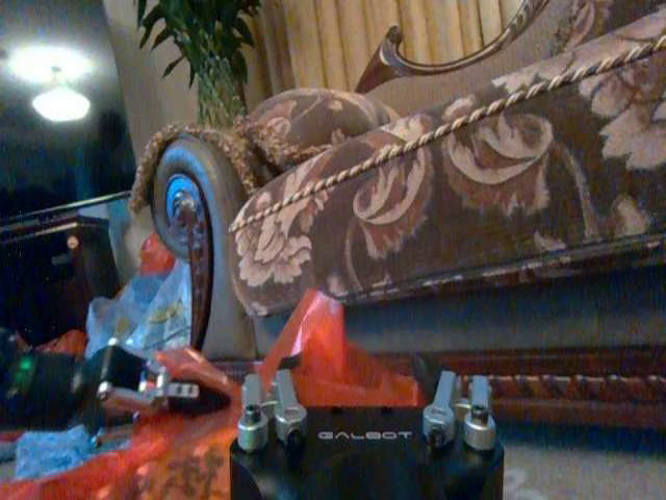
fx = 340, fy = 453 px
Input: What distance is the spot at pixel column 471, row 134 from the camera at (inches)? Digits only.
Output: 18.2
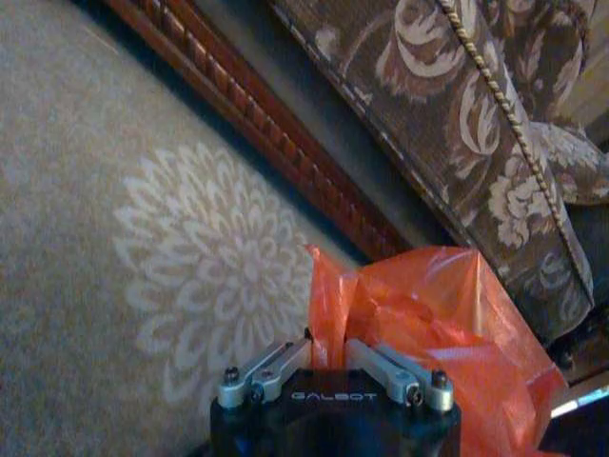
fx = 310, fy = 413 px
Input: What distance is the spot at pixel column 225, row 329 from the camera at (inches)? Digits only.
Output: 18.2
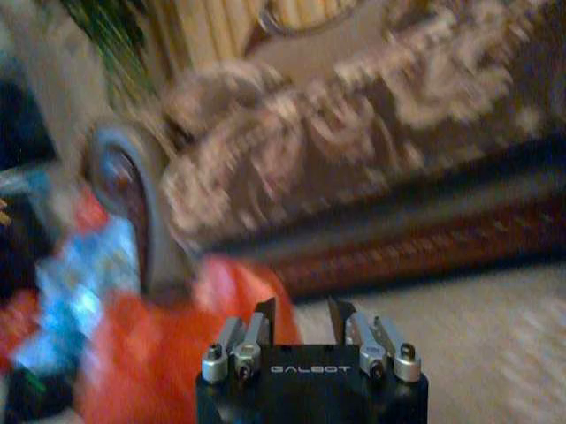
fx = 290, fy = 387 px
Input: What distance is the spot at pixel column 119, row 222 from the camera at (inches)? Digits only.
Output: 45.8
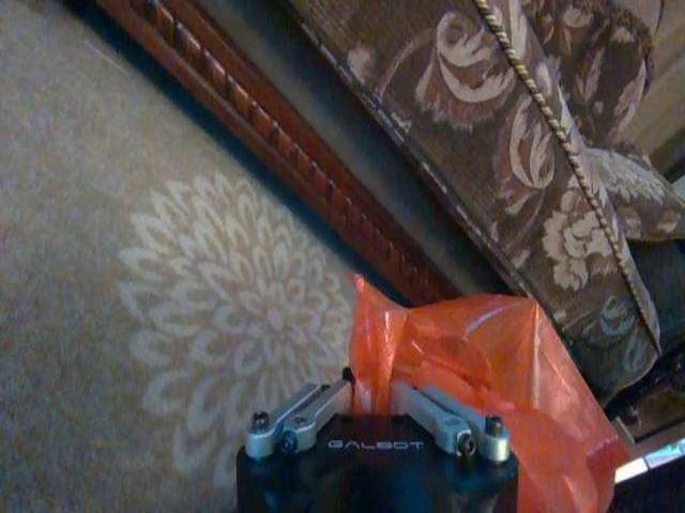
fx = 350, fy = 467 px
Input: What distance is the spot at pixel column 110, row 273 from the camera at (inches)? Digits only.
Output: 15.2
